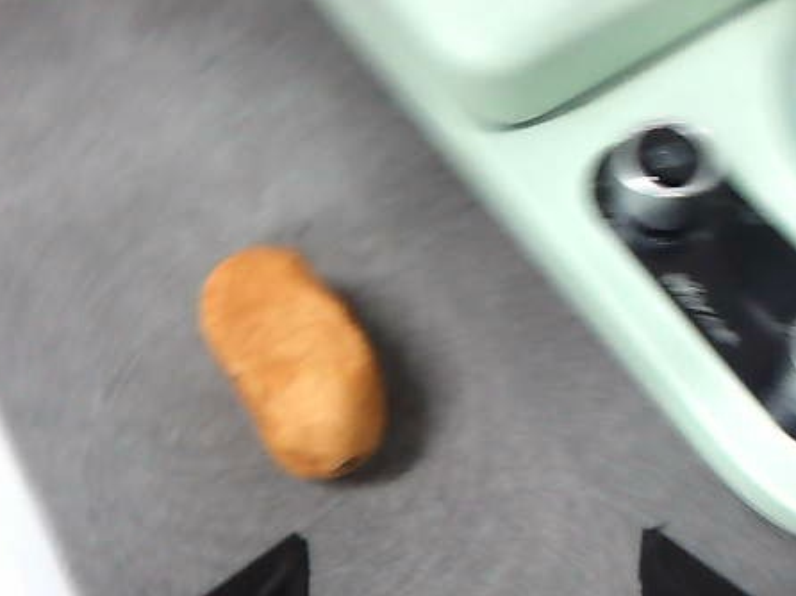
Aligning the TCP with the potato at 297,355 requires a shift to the left.
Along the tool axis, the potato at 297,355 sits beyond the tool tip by 6in.
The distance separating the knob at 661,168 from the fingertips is 7in.
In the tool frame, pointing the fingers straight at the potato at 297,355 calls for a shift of 2in left and 1in down.
